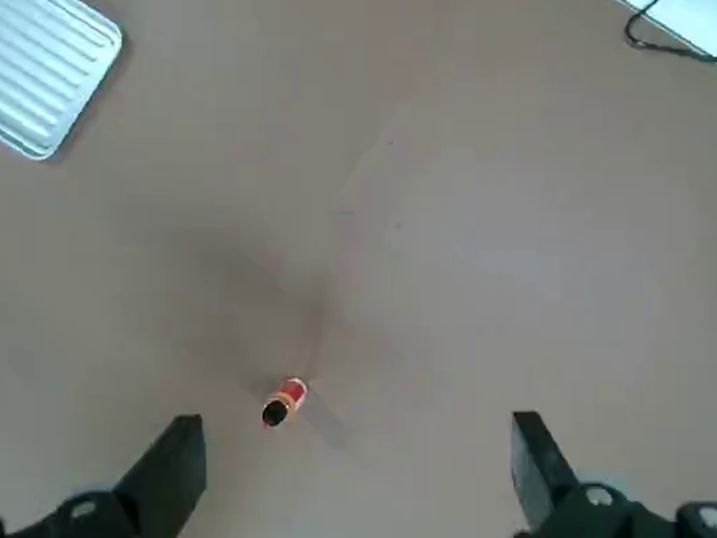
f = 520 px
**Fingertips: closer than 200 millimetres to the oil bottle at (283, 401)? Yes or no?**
no

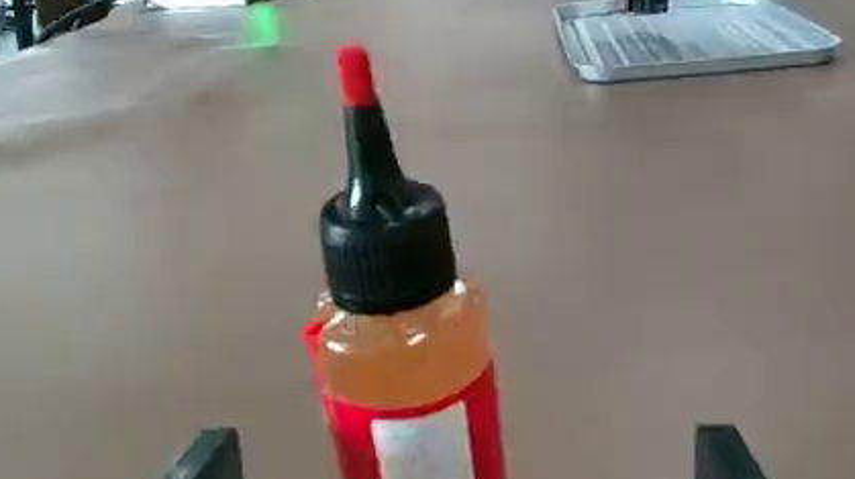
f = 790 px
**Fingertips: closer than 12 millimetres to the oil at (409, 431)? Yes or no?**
no

